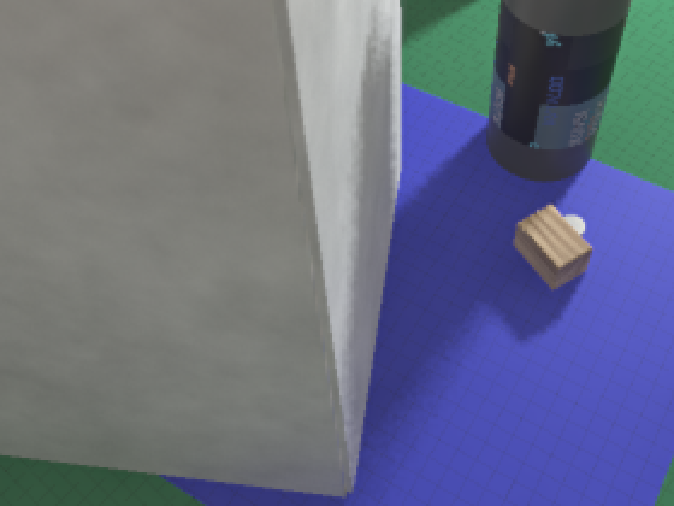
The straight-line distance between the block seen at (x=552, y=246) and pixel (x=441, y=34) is 26.7 cm.
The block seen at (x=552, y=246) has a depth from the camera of 62.4 cm.
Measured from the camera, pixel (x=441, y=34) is 79.7 cm away.
